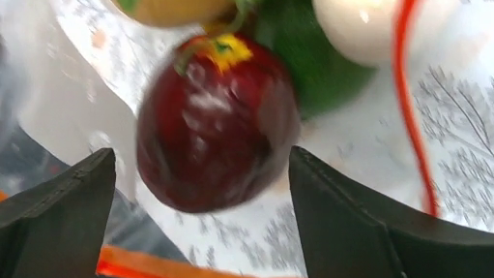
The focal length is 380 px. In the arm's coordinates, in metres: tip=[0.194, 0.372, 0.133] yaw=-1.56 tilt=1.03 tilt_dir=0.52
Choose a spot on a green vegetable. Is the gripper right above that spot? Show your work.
Green vegetable: pixel (280, 15)
Where the gripper would land: (201, 157)
Gap right in the picture ≈ 0.016 m
Gap up in the picture ≈ 0.060 m
Picture right, in the arm's axes = (cos(yaw), sin(yaw)) = (cos(-1.56), sin(-1.56)) = (0.011, -1.000)
Picture up, in the arm's axes = (-sin(yaw), cos(yaw)) = (1.000, 0.011)
Move = gap right × picture right + gap up × picture up = 0.016 × (0.011, -1.000) + 0.060 × (1.000, 0.011) = (0.060, -0.015) m
Goal = tip + move = (0.194, 0.372) + (0.060, -0.015) = (0.254, 0.357) m
Length of the move = √(0.060² + (-0.015)²) = 0.062 m
Lined up (within 0.02 m)? 0.062 ≥ 0.02, so no
